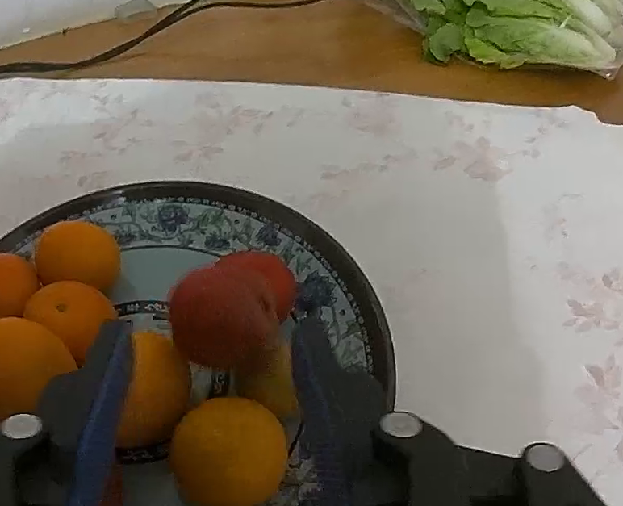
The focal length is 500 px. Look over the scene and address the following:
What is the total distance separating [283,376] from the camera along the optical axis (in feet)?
0.478

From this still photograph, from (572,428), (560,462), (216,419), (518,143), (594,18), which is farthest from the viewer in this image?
(594,18)

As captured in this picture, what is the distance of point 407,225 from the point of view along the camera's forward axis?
22.3 cm

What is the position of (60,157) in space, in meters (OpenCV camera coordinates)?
(-0.143, -0.054, 0.256)

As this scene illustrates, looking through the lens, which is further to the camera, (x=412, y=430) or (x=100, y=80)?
(x=100, y=80)

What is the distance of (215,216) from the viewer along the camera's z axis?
210 millimetres

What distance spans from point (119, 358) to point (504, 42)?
34.6 cm

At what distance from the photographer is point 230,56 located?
1.136 ft

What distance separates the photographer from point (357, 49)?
0.354 metres

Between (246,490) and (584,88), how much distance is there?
357mm

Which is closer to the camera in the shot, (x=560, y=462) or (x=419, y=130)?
(x=560, y=462)

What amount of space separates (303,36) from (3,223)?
266 mm

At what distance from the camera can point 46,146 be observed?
0.872 feet

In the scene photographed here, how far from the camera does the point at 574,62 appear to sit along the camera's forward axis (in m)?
0.314

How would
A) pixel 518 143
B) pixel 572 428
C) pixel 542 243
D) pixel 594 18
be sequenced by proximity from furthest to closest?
pixel 594 18 > pixel 518 143 > pixel 542 243 > pixel 572 428

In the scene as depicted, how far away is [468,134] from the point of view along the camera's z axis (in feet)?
0.887

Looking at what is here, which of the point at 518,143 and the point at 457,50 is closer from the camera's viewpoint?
the point at 518,143

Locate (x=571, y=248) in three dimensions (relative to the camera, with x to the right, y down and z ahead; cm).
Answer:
(12.5, 0.1, 21.4)

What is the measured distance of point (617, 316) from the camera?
0.188 metres

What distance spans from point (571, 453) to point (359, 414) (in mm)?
117

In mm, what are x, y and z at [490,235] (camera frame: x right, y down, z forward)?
(83, -7, 220)

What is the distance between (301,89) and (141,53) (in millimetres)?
146
